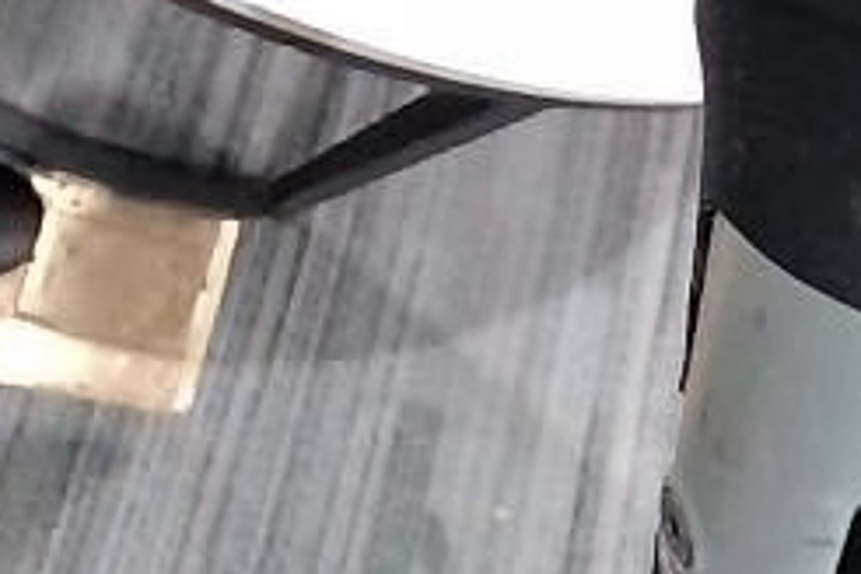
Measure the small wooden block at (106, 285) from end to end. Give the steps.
Actual span ≈ 11.1 cm
Endpoints: (78, 393), (129, 201)
Span in pixels = sqrt((129 - 78)^2 + (393 - 201)^2) = 199 px
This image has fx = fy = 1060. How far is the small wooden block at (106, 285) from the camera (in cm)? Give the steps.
Distance from the camera = focal length * actual span / span in pixels = 1060 * 11.1 / 199 = 59.1 cm
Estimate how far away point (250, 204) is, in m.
0.65
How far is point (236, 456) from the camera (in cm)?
62.6
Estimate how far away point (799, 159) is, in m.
0.07
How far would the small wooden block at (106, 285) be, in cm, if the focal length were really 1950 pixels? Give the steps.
Distance from the camera = focal length * actual span / span in pixels = 1950 * 11.1 / 199 = 108.8 cm
